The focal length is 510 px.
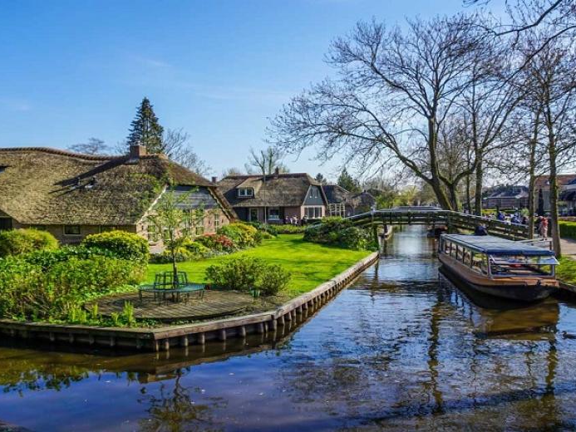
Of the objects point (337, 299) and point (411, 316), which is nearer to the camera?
point (411, 316)

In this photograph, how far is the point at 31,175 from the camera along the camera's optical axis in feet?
108

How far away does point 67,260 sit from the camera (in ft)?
60.0

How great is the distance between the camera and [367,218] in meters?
39.0

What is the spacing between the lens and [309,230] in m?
38.5

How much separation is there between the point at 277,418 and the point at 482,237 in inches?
740

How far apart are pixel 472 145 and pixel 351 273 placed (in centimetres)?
1678

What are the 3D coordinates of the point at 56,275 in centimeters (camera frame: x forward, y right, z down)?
(1487, -667, 171)

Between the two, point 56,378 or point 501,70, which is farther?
point 501,70

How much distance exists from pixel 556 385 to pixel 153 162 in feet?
90.4

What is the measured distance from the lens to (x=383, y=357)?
42.1ft

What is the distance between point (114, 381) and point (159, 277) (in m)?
5.85

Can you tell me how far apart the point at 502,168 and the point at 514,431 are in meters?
17.9

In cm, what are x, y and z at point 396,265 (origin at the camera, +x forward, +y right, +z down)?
(3126, 663, 301)

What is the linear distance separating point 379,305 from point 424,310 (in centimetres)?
173

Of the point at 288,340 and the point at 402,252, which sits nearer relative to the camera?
the point at 288,340

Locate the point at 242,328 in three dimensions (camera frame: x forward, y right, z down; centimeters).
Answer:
(1448, -128, 317)

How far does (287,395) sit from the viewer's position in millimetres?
10438

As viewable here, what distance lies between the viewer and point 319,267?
83.9 feet

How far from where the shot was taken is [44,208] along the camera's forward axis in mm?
29759

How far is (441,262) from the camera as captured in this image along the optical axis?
30.3 m

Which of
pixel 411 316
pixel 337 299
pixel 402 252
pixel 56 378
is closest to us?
pixel 56 378

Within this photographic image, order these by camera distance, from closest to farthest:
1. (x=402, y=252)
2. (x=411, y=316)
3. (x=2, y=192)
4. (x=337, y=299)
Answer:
1. (x=411, y=316)
2. (x=337, y=299)
3. (x=2, y=192)
4. (x=402, y=252)
